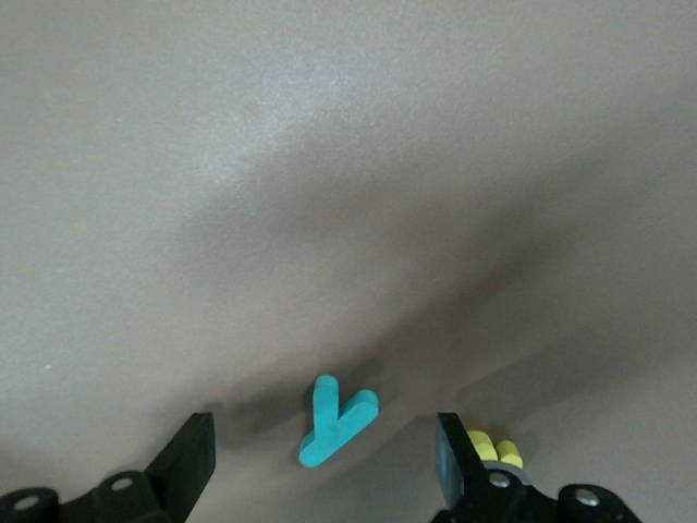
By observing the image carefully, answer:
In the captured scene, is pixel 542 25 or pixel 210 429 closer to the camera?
pixel 542 25

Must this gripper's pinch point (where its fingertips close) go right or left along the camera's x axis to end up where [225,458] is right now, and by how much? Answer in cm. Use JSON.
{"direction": "left", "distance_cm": 3.7}

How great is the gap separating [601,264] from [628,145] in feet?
0.125

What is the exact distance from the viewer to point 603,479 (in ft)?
0.509

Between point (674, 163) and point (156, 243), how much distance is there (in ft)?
0.553

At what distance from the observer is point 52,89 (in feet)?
0.430

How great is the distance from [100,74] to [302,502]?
164 mm

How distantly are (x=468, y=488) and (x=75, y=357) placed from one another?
0.454 feet

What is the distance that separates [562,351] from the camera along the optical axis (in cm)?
14.5

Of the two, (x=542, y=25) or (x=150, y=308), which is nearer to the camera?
(x=542, y=25)

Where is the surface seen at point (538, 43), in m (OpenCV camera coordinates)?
(0.056, -0.066, 0.125)

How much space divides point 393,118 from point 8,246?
0.446ft

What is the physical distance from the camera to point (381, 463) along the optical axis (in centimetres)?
15.6

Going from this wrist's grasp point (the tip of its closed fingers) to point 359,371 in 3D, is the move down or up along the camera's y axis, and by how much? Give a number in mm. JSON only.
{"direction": "up", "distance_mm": 25}

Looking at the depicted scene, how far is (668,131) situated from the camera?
0.129 metres

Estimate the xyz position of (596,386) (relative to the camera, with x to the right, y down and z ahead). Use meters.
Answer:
(0.086, 0.042, 0.147)

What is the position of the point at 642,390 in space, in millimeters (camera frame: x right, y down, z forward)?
(102, 44, 147)

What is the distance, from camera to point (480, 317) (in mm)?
143

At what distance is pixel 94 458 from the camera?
15.9 cm

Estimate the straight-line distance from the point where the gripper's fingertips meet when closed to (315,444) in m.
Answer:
0.017

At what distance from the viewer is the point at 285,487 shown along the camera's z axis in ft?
0.524

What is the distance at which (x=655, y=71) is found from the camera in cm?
12.5

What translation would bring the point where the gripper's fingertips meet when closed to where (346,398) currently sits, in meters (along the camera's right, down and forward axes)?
(0.009, -0.015, -0.013)

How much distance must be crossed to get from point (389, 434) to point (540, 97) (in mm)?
124
